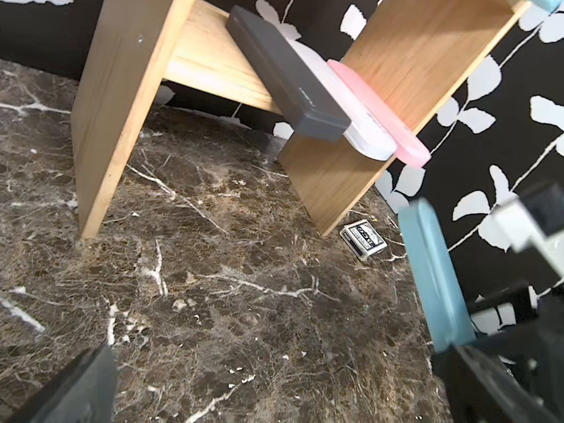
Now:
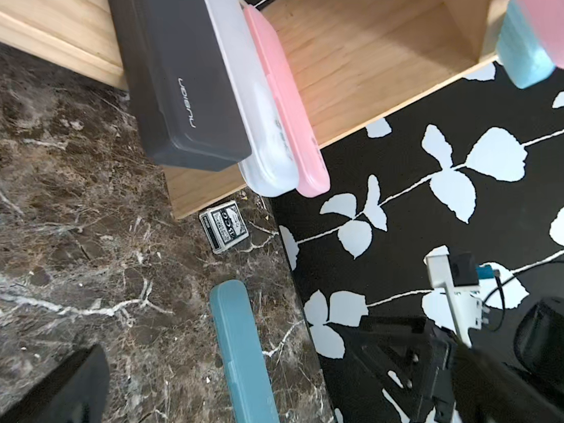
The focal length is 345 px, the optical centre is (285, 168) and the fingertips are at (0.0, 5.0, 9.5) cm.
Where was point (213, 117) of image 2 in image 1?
[323, 102]
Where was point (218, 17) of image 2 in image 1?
[312, 67]
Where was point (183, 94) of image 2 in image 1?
[303, 93]
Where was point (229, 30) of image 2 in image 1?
[321, 72]
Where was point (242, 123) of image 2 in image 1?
[341, 108]
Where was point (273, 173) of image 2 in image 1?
[373, 139]
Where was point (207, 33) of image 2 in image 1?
[307, 70]
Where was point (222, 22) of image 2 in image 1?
[314, 68]
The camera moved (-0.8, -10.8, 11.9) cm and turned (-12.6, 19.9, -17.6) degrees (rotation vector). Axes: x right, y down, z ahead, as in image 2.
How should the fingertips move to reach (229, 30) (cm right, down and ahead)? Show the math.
Match in image 1: (321, 72)
Lens distortion: small
Corrected for the turn = (321, 72) rotated by (12.6, -19.9, 17.6) degrees = (242, -19)
Parallax in y = -19 - 30 = -49 px
Pixels from centre = -19 - 168 = -187 px
Depth = (focal length * move down - pixels from centre * move ahead) / parallax = (345 * (-10.8) - (-187) * 11.9) / (-49) = (-3726 - (-2225.3)) / (-49) = -1500.7 / (-49) = 30.6 cm
Right of the camera: about -4.9 cm
Down from the camera: about -11.5 cm
From the fingertips = (right, down, depth) - fingertips = (-4.9, -11.5, 30.6) - (0.0, 5.0, 9.5) = (-4.9, -16.5, 21.1) cm
Between the fingers? no
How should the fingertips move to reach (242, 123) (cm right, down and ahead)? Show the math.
Match in image 1: (341, 108)
Lens distortion: small
Corrected for the turn = (341, 108) rotated by (12.6, -19.9, 17.6) degrees = (250, 29)
Parallax in y = 29 - 123 = -94 px
Pixels from centre = 29 - 168 = -139 px
Depth = (focal length * move down - pixels from centre * move ahead) / parallax = (345 * (-10.8) - (-139) * 11.9) / (-94) = (-3726 - (-1654.1)) / (-94) = -2071.9 / (-94) = 22.0 cm
Right of the camera: about -2.8 cm
Down from the camera: about -2.7 cm
From the fingertips = (right, down, depth) - fingertips = (-2.8, -2.7, 22.0) - (0.0, 5.0, 9.5) = (-2.8, -7.7, 12.5) cm
Between the fingers? no
